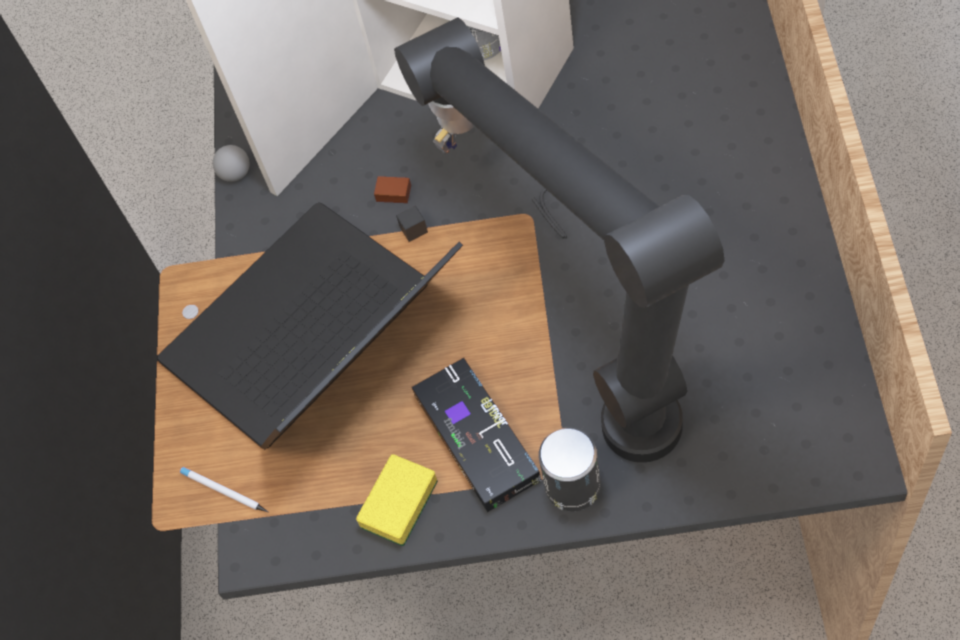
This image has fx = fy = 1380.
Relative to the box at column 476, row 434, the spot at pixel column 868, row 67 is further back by 1.39 metres.
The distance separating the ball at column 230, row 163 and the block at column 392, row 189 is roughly 0.26 metres.
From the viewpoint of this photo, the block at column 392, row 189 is 2.09 metres away.
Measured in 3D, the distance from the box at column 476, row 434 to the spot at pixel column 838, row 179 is 0.61 metres.
